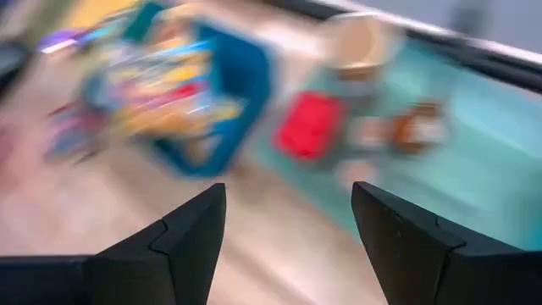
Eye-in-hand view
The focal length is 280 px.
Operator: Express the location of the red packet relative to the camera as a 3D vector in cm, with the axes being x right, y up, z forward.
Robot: (3.8, 2.5, 26.4)
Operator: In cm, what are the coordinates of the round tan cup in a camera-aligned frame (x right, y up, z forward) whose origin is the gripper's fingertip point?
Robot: (6.9, 11.2, 13.1)
